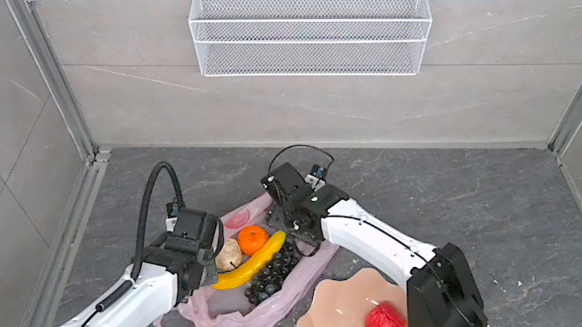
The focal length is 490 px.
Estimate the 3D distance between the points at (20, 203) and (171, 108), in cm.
38.9
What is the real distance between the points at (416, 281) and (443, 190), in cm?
56.6
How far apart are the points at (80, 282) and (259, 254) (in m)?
0.37
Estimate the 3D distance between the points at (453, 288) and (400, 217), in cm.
42.3
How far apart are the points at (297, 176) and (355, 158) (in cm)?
40.7
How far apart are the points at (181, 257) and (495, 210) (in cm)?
75.7
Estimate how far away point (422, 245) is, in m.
0.67
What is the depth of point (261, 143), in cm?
126.4
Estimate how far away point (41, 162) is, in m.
1.05
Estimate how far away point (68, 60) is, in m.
1.08
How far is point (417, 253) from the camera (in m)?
0.66
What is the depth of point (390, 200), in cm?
112.9
